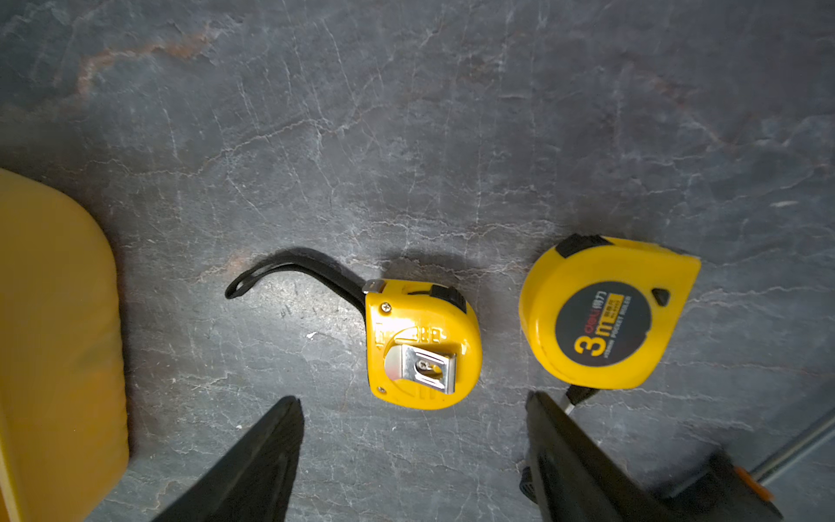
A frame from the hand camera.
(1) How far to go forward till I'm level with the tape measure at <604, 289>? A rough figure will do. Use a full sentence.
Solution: The approach-axis offset between the TCP and the tape measure at <604, 289> is 3 cm.
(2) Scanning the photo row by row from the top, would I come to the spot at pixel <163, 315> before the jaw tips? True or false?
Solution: True.
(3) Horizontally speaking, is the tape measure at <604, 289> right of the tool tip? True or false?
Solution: True
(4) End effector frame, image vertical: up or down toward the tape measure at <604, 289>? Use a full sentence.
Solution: As shown by the wrist cam, the gripper reaches the tape measure at <604, 289> in aim by moving up.
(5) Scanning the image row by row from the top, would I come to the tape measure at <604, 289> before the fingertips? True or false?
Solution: True.
